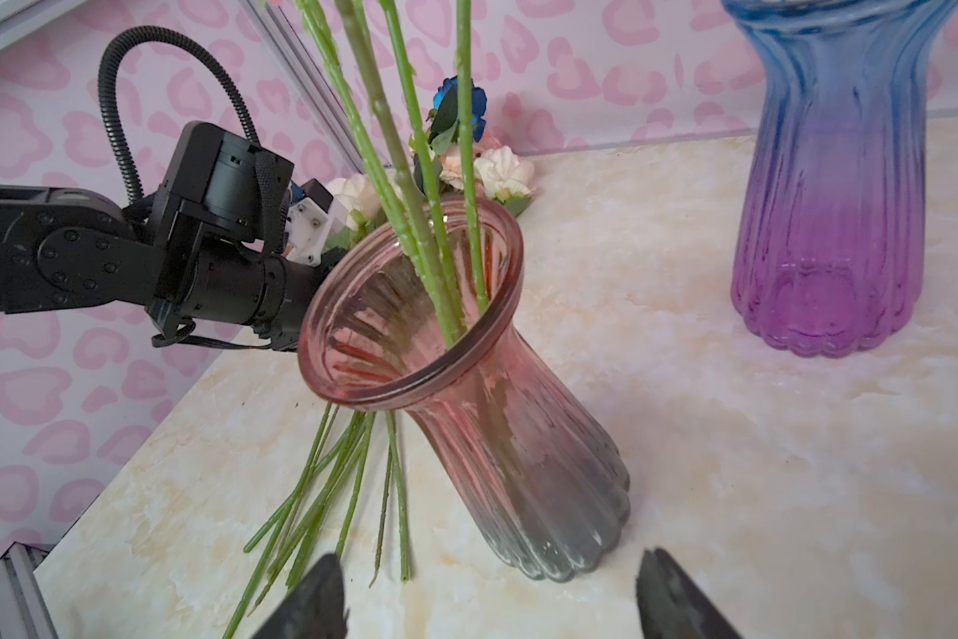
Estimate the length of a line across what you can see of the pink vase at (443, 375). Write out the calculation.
Physical span ≈ 20.9 cm
Edges: (379, 229), (533, 578)
Apparent span = sqrt((533 - 379)^2 + (578 - 229)^2) = 381 px
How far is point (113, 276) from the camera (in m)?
0.27
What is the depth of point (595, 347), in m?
0.39
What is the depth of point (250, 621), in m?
0.36
